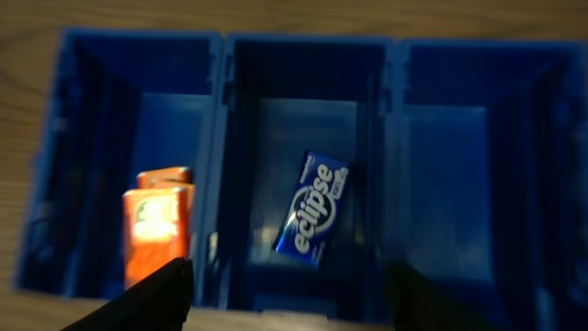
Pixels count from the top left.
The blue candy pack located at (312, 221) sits 20.9cm from the camera.
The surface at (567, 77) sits 16.3cm from the camera.
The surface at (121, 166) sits 21.9cm from the camera.
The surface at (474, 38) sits 25.7cm from the camera.
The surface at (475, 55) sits 17.7cm from the camera.
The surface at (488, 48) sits 17.0cm from the camera.
